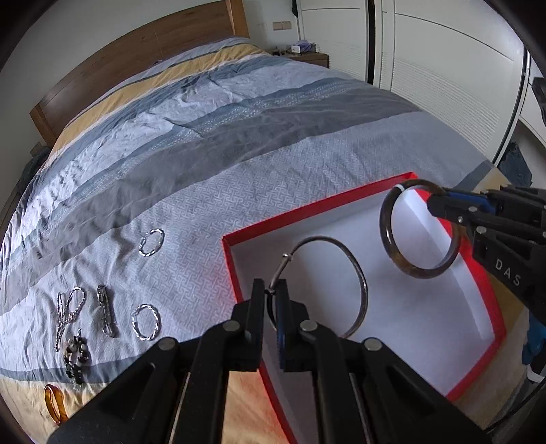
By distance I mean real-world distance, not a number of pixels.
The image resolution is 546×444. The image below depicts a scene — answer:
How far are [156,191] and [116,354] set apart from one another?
22.8 centimetres

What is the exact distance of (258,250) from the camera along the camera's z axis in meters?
0.188

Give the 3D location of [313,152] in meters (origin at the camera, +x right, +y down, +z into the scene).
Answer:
(0.058, -0.104, 0.264)

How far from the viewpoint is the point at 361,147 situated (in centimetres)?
25.7

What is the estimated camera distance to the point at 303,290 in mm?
172

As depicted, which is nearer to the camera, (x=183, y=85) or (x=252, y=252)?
(x=252, y=252)

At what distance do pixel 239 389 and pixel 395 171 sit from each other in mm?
294

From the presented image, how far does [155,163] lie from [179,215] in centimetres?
16.5

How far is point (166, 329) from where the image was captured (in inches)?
6.52

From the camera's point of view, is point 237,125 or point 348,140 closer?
point 348,140

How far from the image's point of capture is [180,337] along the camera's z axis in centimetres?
16.0

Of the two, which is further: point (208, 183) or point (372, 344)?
point (208, 183)

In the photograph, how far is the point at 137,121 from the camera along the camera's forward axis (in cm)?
52.0

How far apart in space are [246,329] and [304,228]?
0.129 meters

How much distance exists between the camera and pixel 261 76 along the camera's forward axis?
56.2 centimetres

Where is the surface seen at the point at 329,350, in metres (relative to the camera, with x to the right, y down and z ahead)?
(0.020, 0.041, 0.061)

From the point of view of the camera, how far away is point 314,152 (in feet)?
0.863

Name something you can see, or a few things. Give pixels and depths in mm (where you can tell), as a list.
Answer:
- thin metal hoop [361,279]
- silver chain [68,309]
- red box [229,263]: 160 mm
- amber bangle [54,403]
- clasp bracelet [105,310]
- dark bead bracelet [75,358]
